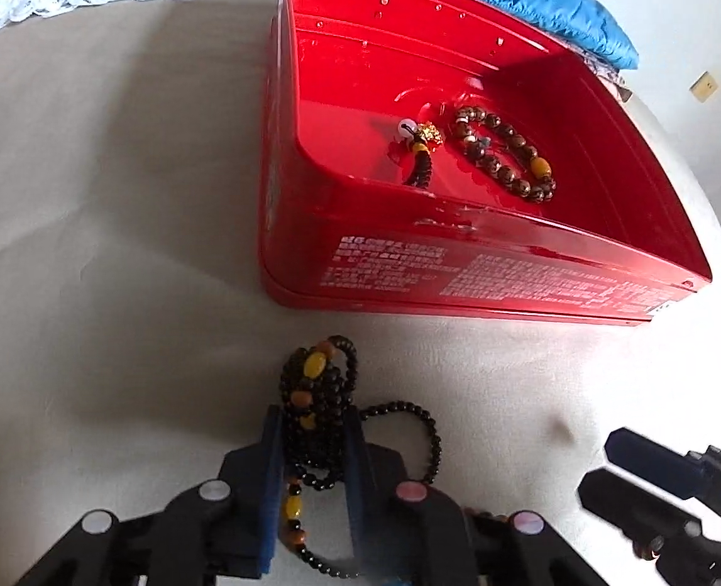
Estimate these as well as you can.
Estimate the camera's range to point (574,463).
15.1cm
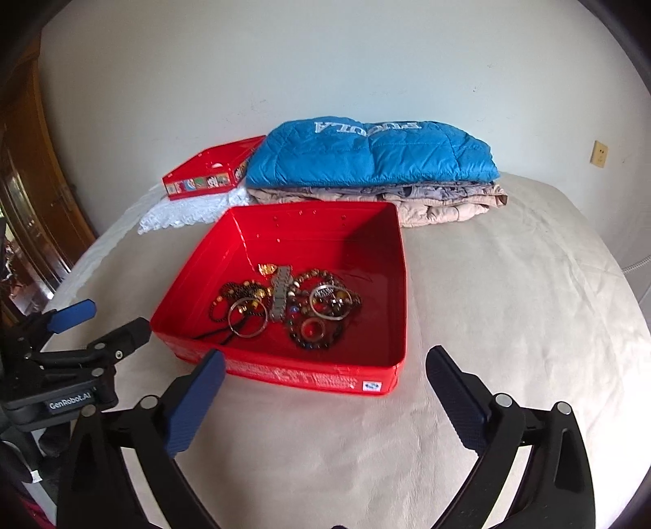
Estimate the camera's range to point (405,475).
15.3cm
